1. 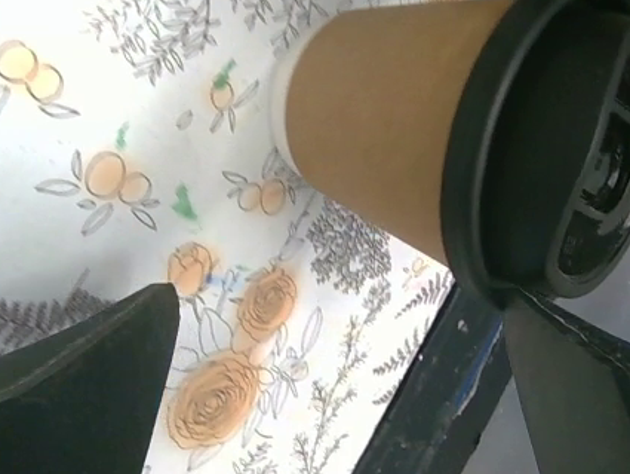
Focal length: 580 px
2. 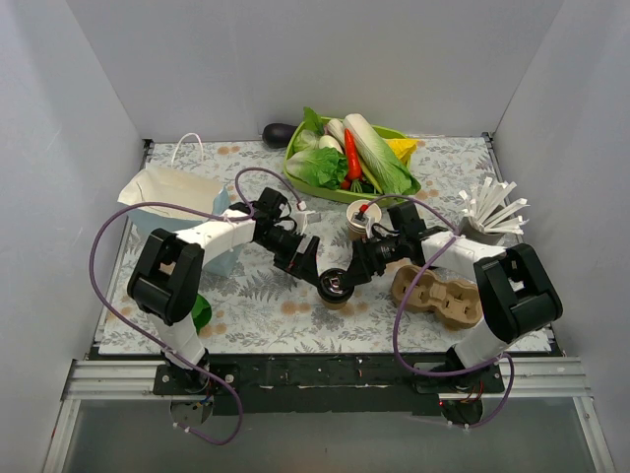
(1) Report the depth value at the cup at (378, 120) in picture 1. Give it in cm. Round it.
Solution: 15 centimeters or so.
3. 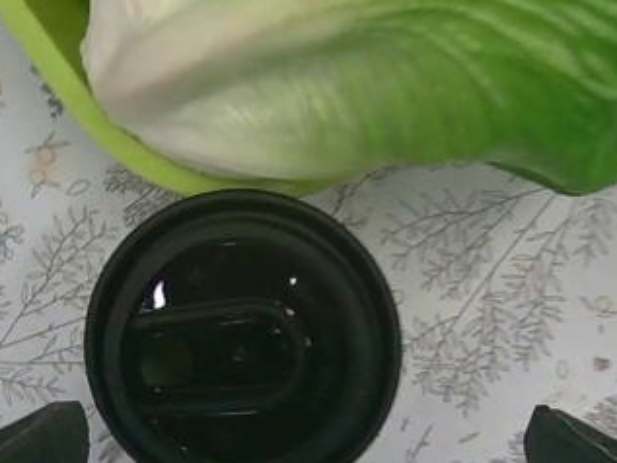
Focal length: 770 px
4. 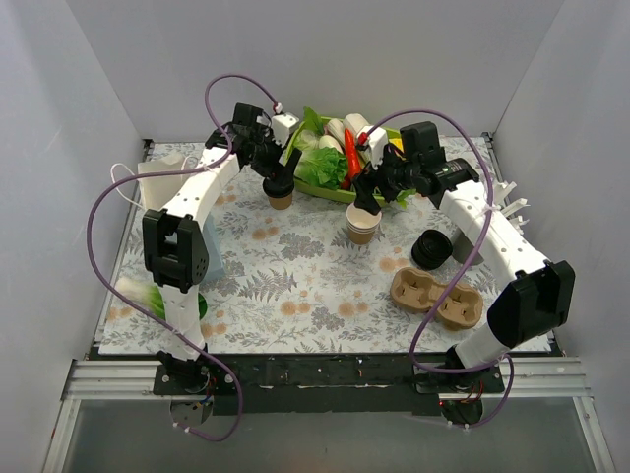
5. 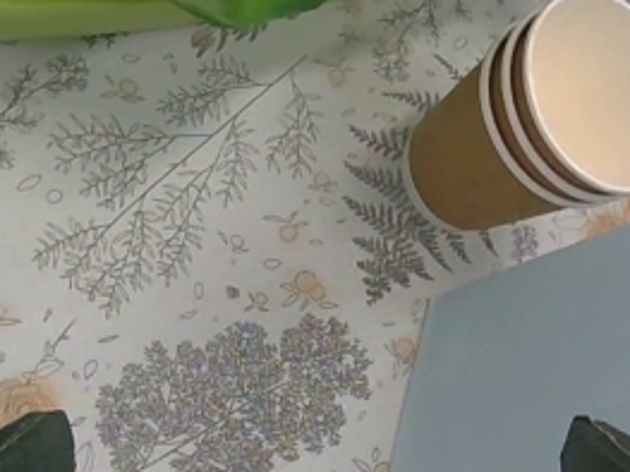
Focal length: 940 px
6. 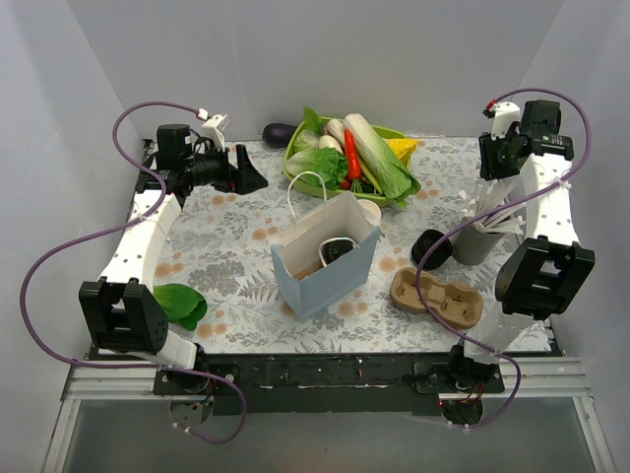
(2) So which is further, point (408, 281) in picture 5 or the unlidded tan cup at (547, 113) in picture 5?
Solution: Point (408, 281) in picture 5 is more distant.
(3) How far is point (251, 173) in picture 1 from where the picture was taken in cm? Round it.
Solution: Around 20 centimeters.
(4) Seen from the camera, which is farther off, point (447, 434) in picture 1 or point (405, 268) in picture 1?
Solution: I'd go with point (447, 434) in picture 1.
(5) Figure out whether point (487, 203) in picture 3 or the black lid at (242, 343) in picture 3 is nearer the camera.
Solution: Going with the black lid at (242, 343) in picture 3.
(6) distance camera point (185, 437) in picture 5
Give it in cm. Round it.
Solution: Roughly 40 centimeters.
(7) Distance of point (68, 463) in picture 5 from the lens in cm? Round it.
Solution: Its depth is about 15 centimeters.
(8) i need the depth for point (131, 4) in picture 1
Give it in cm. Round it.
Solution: Depth: 16 centimeters.
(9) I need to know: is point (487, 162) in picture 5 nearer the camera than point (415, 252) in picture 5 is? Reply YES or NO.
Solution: YES.
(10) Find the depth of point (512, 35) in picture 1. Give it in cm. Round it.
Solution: Roughly 12 centimeters.
